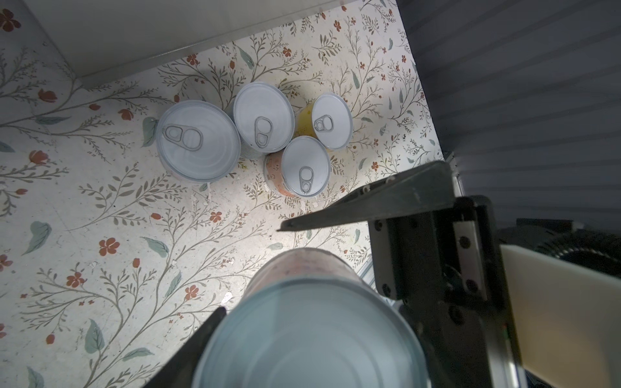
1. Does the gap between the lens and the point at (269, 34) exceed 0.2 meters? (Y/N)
Y
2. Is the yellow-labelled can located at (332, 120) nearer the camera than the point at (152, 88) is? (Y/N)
N
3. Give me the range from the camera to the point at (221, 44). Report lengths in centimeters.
28.2 centimeters
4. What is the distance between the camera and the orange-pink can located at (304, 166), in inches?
11.1 inches
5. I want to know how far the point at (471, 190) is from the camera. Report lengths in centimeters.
65.2 centimeters
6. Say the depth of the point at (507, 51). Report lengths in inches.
17.7 inches
